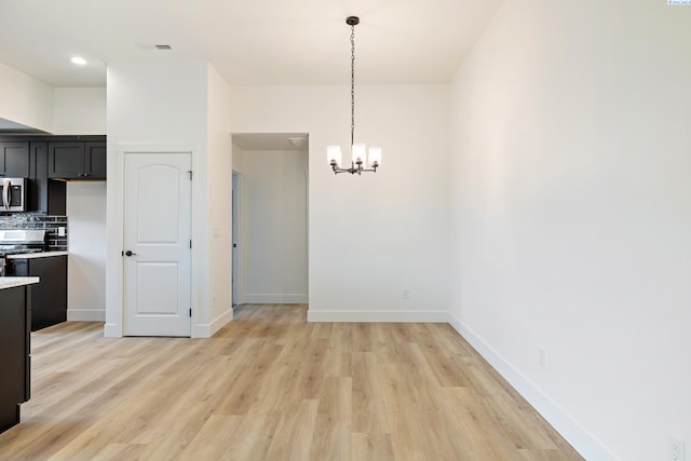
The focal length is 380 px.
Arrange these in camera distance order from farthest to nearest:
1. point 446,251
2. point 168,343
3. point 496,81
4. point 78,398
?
point 446,251
point 168,343
point 496,81
point 78,398

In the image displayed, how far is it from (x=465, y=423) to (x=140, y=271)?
383 centimetres

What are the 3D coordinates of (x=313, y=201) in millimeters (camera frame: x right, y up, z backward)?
(-431, 395, -5168)

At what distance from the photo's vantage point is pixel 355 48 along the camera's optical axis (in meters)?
4.13

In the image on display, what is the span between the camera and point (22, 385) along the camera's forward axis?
2455 millimetres

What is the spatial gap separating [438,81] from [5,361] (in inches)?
202

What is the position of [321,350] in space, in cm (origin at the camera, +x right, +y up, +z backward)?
(-25, -125, -397)

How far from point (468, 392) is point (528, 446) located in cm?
75

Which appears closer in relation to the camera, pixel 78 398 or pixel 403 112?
pixel 78 398

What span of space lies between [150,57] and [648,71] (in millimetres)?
4601

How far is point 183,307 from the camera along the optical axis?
446 centimetres

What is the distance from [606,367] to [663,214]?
0.85m

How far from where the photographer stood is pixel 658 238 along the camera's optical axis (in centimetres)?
161

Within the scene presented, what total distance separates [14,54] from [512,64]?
5197 mm

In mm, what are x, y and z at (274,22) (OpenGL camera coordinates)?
(-665, 1959, -3588)

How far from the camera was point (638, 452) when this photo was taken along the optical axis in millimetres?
1719

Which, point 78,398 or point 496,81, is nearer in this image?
point 78,398

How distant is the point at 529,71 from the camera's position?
282 centimetres

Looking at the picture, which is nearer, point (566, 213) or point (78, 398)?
point (566, 213)

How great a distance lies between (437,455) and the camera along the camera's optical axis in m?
2.11

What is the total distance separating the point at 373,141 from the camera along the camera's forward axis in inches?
204

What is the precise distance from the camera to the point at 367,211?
5176 mm

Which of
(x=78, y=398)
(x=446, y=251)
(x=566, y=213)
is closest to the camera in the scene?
(x=566, y=213)
